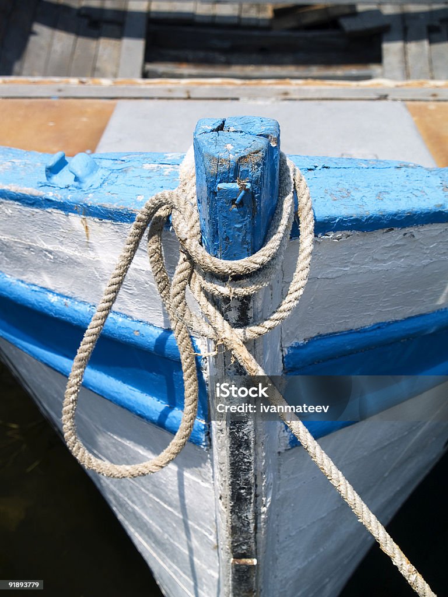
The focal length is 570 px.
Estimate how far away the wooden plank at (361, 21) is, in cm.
414.8
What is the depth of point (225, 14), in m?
4.32
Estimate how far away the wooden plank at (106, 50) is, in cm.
407.4
